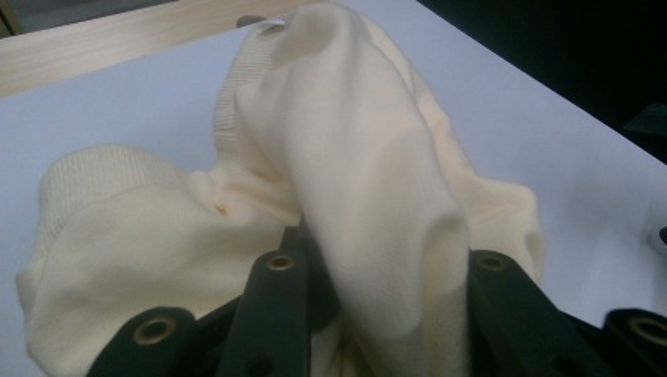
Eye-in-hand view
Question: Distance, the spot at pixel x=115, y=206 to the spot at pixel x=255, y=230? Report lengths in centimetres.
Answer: 4.2 cm

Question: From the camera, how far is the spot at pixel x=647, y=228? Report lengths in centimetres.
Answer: 36.2 cm

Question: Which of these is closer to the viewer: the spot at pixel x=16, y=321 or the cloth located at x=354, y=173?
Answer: the cloth located at x=354, y=173

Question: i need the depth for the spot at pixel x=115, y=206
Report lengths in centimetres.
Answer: 9.7 cm

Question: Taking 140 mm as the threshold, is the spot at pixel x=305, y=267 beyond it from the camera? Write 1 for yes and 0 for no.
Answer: 0

